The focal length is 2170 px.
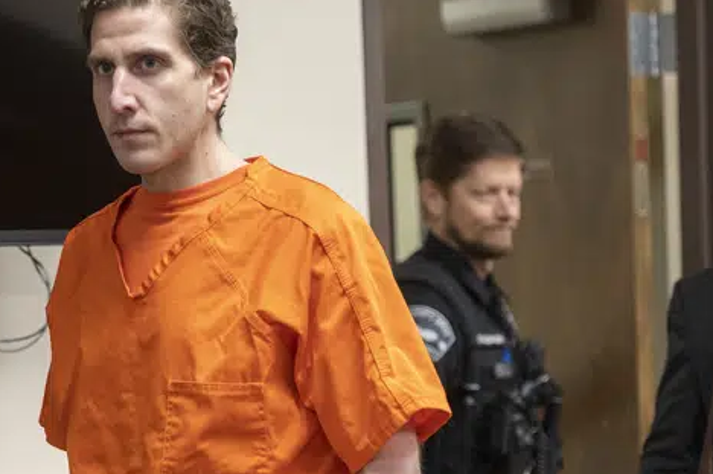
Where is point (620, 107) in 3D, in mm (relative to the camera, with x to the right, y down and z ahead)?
(652, -319, 5413)

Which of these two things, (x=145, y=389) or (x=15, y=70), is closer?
(x=145, y=389)

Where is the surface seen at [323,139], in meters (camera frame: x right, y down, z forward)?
(-0.07, -0.19, 4.34)

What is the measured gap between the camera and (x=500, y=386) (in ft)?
14.6

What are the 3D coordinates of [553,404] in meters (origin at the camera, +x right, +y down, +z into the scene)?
(0.42, 0.35, 4.60)

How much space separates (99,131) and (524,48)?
86.2 inches

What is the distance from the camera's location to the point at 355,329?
254cm

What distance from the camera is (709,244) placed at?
5.22 meters

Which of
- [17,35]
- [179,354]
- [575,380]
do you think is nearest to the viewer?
[179,354]

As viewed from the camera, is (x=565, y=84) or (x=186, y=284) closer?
(x=186, y=284)

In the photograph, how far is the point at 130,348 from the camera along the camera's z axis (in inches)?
103

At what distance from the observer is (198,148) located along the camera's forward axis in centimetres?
266

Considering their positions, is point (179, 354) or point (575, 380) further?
point (575, 380)

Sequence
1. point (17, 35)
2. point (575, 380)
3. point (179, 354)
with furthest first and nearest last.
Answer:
point (575, 380) → point (17, 35) → point (179, 354)

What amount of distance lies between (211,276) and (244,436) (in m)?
0.20

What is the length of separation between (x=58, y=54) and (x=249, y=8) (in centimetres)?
63

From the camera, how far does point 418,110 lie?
5960mm

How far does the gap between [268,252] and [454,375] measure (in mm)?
1846

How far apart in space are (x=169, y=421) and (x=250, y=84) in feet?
5.82

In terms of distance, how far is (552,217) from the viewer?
5.64 metres

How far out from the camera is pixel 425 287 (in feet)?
14.7

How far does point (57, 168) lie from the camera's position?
146 inches

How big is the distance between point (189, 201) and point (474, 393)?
1.87 metres
